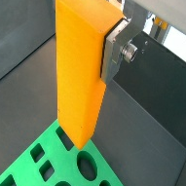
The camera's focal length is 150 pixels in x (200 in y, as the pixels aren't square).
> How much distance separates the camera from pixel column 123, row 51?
10.5 centimeters.
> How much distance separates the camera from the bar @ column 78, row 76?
14.1 centimeters.
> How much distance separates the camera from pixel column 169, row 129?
44.3 centimeters.
